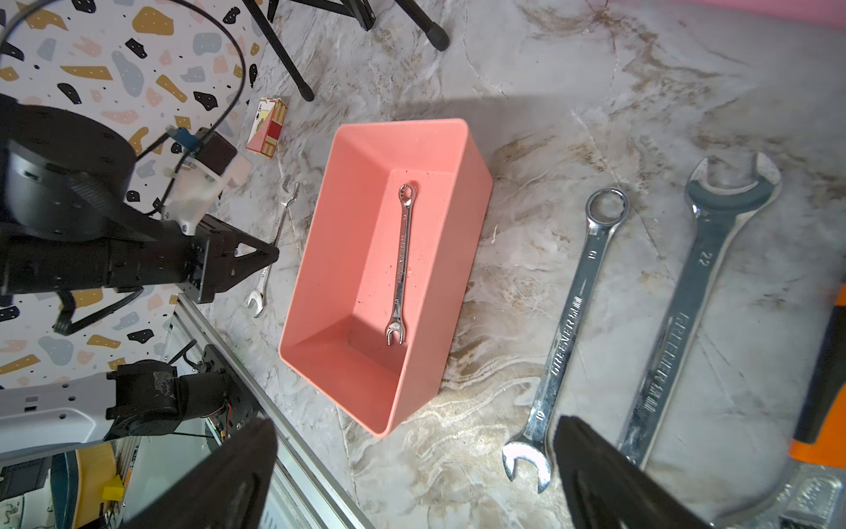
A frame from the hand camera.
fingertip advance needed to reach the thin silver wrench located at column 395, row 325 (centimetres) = 19.6
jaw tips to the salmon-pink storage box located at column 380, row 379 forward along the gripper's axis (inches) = 6.4
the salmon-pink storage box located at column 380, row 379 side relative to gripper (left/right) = left
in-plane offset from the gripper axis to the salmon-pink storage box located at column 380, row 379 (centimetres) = 4.0 to the left, 15.1 down
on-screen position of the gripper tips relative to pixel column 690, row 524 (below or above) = above
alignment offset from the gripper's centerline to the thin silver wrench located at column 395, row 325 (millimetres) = 26 to the left, 112 down
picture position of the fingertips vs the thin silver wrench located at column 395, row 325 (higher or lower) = lower
